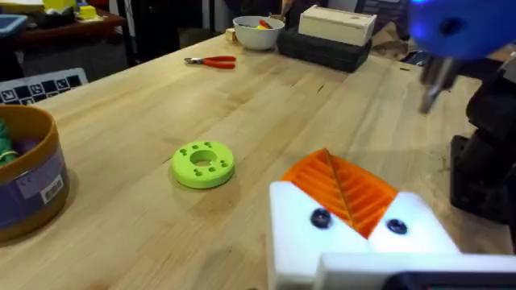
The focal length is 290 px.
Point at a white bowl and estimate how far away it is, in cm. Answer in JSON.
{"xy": [258, 30], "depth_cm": 80.7}
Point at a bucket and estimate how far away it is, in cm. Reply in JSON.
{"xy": [29, 177], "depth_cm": 28.9}
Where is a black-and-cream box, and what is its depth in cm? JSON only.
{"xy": [330, 36], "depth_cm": 79.3}
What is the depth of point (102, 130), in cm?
49.5
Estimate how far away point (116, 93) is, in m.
0.605
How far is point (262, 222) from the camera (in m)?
0.359
